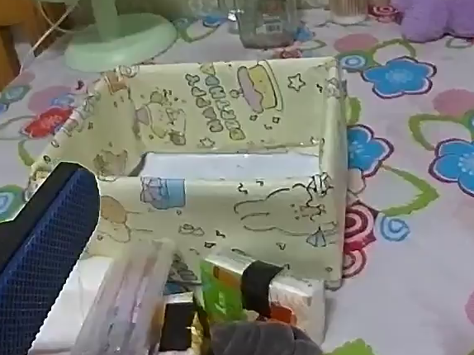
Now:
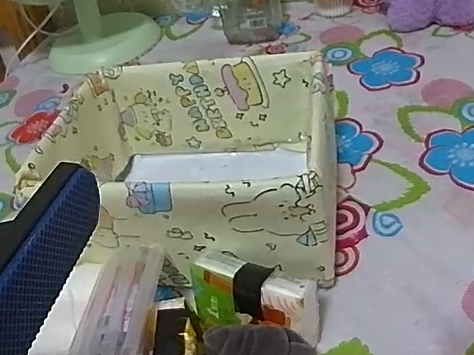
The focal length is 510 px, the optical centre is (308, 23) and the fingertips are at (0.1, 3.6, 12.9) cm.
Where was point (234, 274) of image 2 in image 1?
[243, 271]
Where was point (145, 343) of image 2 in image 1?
[153, 335]
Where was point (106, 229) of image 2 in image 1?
[119, 223]
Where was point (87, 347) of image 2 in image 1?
[96, 336]
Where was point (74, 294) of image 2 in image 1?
[84, 284]
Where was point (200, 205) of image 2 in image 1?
[213, 202]
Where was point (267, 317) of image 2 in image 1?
[273, 314]
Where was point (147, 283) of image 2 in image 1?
[158, 276]
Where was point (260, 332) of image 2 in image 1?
[266, 329]
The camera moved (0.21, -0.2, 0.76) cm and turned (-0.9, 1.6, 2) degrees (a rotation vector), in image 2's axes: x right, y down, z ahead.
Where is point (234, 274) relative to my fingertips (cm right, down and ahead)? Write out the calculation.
In image 1: (243, 271)
Lens distortion: too large to triangulate
Depth ≈ 25.2 cm
Right of the camera ≈ -4.0 cm
Down from the camera ≈ 13.7 cm
From the fingertips = (right, down, depth) - fingertips = (-4.0, 13.7, 25.2) - (0.1, 3.6, 12.9) = (-4.1, 10.1, 12.3) cm
Is that point where the fingertips would close? no
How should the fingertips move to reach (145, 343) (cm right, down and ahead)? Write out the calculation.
In image 1: (153, 335)
Lens distortion: too large to triangulate
Depth ≈ 20.8 cm
Right of the camera ≈ -8.1 cm
Down from the camera ≈ 15.9 cm
From the fingertips = (right, down, depth) - fingertips = (-8.1, 15.9, 20.8) - (0.1, 3.6, 12.9) = (-8.2, 12.3, 7.9) cm
Is that point where the fingertips would close? no
